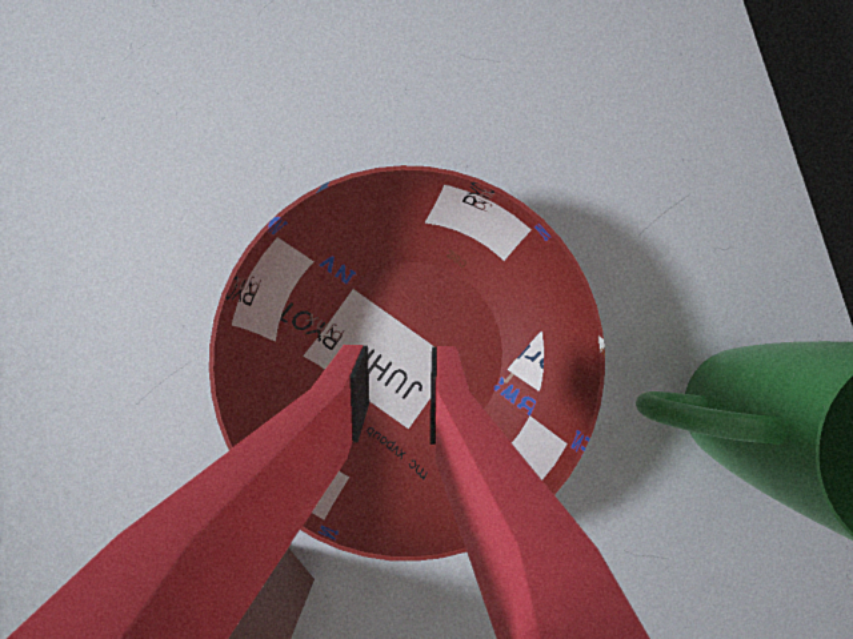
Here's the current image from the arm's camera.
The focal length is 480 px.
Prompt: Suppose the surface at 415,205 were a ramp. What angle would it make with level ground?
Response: About 59 deg.

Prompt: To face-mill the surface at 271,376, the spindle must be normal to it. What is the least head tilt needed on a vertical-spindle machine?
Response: About 52 deg.

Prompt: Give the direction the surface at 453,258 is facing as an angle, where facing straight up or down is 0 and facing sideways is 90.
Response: About 37 deg.

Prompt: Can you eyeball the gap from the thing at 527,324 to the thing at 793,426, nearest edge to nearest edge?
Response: About 2.0 centimeters.

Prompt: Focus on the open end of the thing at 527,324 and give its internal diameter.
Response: About 15.2 centimeters.

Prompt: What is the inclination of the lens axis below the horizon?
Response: About 89 deg.

